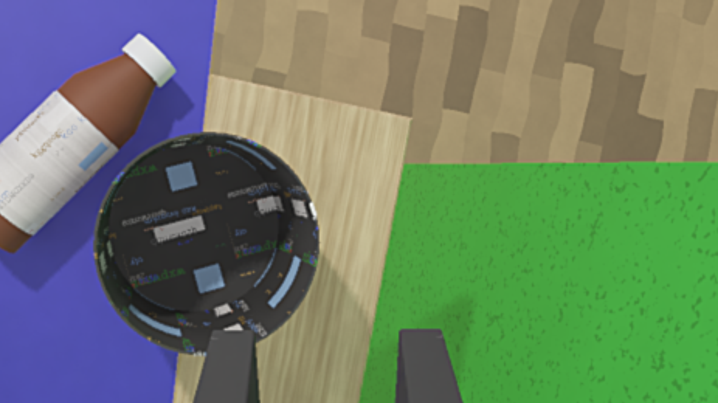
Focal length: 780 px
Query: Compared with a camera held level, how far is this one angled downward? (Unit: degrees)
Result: 74
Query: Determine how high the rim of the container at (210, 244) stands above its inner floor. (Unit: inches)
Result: 4.0
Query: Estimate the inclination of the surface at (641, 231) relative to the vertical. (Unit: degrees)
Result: 0
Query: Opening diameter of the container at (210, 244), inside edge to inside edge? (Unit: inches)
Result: 4.3
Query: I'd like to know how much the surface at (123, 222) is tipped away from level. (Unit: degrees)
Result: 0
